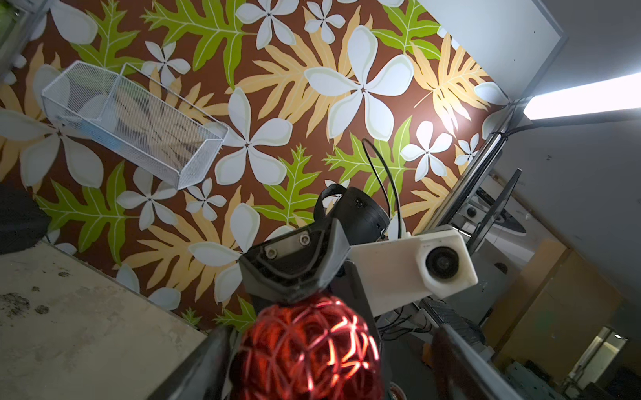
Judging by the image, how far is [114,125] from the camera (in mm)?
634

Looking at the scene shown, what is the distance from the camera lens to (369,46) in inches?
25.19

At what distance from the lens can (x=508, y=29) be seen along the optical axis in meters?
0.686

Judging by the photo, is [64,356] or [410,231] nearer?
[64,356]

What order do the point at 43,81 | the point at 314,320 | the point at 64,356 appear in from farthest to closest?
1. the point at 43,81
2. the point at 64,356
3. the point at 314,320

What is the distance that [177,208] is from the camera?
2.218 feet

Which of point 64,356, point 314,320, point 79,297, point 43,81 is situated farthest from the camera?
point 43,81

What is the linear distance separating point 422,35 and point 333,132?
1.058 feet

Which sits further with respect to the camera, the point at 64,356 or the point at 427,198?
the point at 427,198

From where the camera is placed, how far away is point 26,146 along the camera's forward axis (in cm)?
63.2

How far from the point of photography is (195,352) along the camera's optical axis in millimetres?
81

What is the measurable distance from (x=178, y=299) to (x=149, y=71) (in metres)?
0.531

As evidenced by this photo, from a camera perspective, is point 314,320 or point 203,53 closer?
point 314,320

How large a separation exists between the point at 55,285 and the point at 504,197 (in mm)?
943

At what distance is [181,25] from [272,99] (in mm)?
248

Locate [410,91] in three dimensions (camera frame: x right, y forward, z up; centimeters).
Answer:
(23.4, 66.6, 26.4)

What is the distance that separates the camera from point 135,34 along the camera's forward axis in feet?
1.989

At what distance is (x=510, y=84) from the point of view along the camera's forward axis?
2.330ft

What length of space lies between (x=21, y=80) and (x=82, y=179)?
22.8cm

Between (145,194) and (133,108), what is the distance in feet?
0.622

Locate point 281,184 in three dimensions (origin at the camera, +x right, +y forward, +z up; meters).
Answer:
(-0.099, 0.680, 0.037)

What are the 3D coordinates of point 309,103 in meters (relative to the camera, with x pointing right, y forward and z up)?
(-0.025, 0.651, 0.225)

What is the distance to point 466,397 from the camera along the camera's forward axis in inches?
2.95
